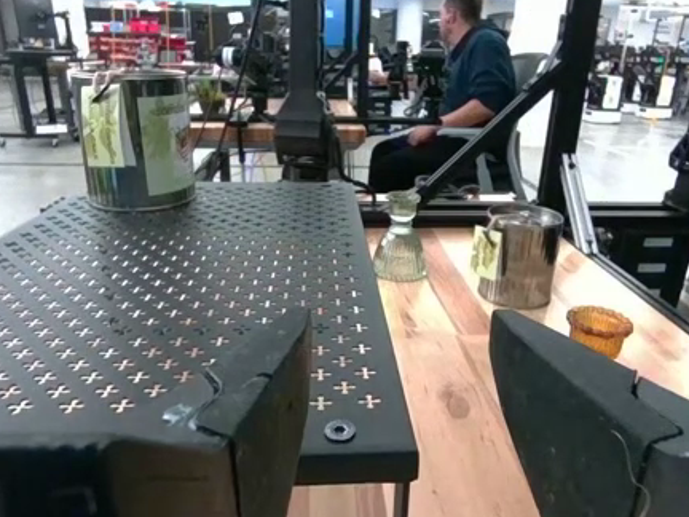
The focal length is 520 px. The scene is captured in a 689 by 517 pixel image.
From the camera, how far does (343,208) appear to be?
35.4 cm

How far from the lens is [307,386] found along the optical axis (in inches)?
3.83

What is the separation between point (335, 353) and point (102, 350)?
0.286 ft

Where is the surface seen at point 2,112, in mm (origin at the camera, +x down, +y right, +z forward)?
(-1321, -3093, 4683)

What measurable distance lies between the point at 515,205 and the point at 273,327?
1.698 ft

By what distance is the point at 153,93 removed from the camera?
35.5 centimetres

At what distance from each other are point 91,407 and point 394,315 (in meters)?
0.366

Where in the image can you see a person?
(471, 71)

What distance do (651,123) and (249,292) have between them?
180.97 inches

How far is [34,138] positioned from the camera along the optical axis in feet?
13.791

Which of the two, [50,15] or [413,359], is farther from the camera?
[50,15]

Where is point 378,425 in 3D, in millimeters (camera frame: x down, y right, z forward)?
(50, 10, 156)

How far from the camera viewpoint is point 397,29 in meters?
3.637

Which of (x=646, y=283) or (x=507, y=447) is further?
(x=646, y=283)

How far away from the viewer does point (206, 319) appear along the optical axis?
0.209m

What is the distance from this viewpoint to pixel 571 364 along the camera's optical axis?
78 mm

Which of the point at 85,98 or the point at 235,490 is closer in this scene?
the point at 235,490

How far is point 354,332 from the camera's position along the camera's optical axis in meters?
0.202
